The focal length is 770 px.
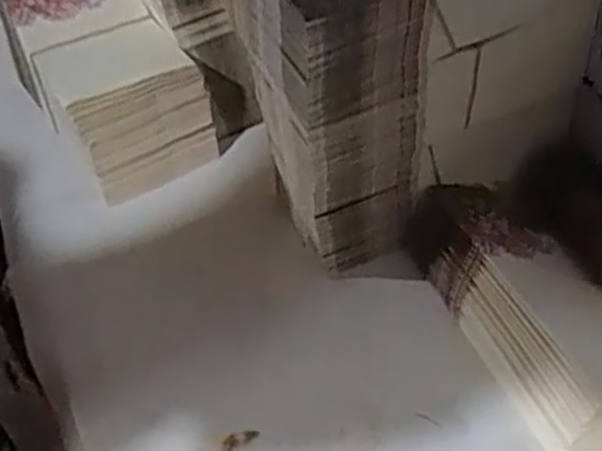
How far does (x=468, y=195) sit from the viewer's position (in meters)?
0.45

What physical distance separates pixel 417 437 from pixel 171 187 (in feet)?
0.78

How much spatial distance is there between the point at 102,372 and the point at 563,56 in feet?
0.99

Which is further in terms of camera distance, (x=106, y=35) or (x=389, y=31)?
(x=106, y=35)

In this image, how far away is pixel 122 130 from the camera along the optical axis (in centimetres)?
48.7

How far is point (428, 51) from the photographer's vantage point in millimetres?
358

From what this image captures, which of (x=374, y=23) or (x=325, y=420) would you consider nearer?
(x=374, y=23)

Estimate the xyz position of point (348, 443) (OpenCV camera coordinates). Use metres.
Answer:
(0.024, 0.112, 0.387)

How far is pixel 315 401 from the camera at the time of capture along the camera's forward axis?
40.9 centimetres

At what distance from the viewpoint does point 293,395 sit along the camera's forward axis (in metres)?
0.41

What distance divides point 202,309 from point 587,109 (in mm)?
251

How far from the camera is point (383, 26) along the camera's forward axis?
33.5 centimetres

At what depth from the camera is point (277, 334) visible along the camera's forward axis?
0.45 m

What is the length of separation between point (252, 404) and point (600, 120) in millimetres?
248

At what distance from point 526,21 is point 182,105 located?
0.21 meters

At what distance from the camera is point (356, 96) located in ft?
1.16

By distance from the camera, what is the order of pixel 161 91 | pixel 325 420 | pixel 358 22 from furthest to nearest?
pixel 161 91 → pixel 325 420 → pixel 358 22

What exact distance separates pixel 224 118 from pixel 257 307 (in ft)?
0.49

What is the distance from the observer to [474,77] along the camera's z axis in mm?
392

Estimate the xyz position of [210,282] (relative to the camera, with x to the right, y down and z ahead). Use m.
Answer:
(-0.052, 0.035, 0.481)

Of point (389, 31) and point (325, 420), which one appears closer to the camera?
point (389, 31)

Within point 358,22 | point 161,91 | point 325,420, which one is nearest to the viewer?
point 358,22

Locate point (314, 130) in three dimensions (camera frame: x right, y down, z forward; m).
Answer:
(0.008, -0.043, 0.368)
